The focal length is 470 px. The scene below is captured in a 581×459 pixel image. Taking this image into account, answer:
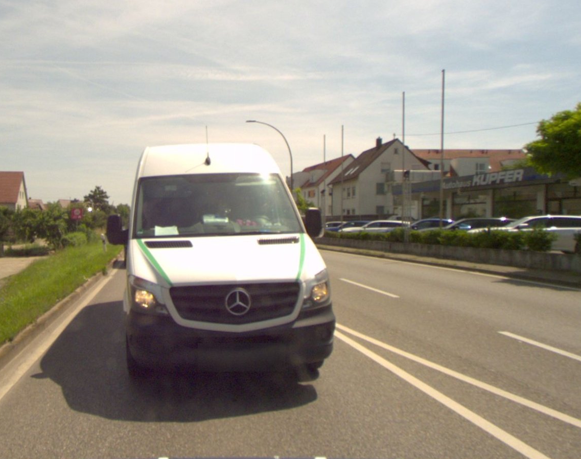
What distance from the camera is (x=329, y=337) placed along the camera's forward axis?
13.7ft

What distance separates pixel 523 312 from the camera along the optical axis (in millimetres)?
9214

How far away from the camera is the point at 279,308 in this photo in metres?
3.97

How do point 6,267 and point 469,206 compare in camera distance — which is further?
point 469,206

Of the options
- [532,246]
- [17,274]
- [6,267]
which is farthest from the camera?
[6,267]

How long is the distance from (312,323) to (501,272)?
1204 centimetres

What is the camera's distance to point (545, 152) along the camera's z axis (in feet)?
43.8

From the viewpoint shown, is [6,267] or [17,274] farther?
[6,267]

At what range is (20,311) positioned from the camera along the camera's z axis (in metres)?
7.09

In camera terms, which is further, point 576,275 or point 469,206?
point 469,206

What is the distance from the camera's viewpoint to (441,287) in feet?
40.1

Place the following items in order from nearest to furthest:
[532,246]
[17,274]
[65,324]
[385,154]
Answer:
1. [65,324]
2. [532,246]
3. [17,274]
4. [385,154]

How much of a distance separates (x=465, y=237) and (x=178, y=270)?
49.8 ft

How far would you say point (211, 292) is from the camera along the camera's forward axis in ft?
12.4

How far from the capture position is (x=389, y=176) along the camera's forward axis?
6270 cm

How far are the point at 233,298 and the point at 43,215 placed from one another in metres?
29.0

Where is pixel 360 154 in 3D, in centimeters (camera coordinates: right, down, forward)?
(882, -1084, 7254)

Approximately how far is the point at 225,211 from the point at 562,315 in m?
6.10

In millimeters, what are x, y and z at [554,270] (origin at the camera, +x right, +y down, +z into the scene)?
(6300, 1024, 14176)

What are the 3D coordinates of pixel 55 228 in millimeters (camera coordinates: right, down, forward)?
(-16273, -64, 29169)

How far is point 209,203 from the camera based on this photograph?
593cm

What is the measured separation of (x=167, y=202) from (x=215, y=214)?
1126 millimetres

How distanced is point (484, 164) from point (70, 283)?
8787 centimetres
